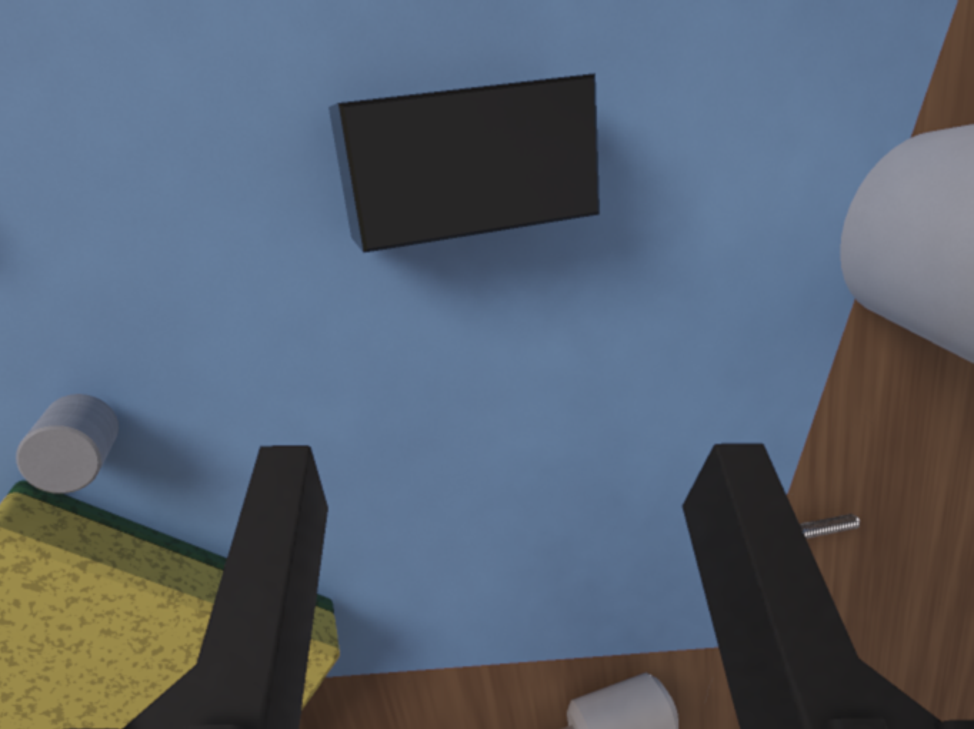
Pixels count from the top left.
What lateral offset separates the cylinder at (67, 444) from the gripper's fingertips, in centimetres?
Looks like 10.0 centimetres to the left.
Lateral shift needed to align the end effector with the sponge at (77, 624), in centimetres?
10.5 centimetres to the left, roughly.
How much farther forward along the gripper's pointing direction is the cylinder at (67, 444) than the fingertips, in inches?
Roughly 1.1 inches ahead of the tips.
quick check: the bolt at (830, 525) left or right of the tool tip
Right, judging by the image.
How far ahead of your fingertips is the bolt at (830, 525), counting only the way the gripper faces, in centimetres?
Looks like 5.9 centimetres.
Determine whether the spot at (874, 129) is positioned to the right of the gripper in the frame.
Yes
